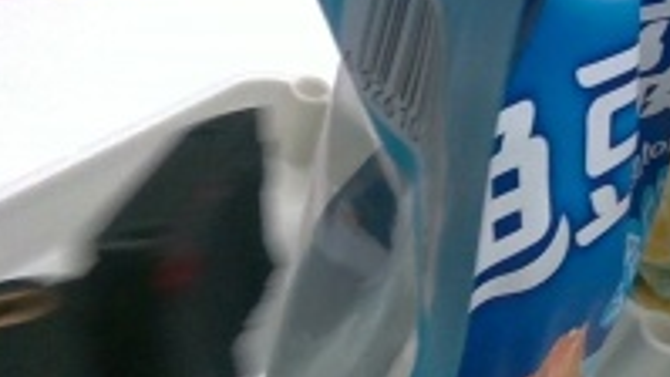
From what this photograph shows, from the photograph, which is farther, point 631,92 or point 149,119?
point 149,119

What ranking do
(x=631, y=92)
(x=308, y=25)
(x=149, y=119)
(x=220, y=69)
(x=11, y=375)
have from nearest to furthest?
1. (x=11, y=375)
2. (x=631, y=92)
3. (x=149, y=119)
4. (x=220, y=69)
5. (x=308, y=25)

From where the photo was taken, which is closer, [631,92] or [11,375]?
[11,375]

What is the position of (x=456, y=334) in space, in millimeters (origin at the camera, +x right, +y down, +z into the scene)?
(15, 17, 87)

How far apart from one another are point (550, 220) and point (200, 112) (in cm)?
19.0

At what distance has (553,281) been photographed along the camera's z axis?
0.129 m

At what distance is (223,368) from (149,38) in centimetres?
31.5

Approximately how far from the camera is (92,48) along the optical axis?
36.1cm

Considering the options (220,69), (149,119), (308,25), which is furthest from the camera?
(308,25)

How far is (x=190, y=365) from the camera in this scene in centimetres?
7.6

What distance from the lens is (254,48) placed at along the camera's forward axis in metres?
0.385

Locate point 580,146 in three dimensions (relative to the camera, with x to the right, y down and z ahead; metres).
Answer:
(0.042, -0.007, 0.122)

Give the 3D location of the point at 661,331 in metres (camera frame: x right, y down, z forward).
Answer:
(0.112, 0.049, 0.242)

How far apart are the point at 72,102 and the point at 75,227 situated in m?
0.086

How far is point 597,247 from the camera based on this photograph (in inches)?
5.31

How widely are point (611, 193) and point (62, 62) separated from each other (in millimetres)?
287

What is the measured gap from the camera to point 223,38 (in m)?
0.386

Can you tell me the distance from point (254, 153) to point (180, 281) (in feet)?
0.077

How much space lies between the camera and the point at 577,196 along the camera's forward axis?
0.125 meters

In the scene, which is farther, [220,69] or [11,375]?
[220,69]

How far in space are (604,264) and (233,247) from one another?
0.086 meters

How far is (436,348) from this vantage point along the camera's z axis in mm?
89

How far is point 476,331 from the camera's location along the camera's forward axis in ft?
0.354
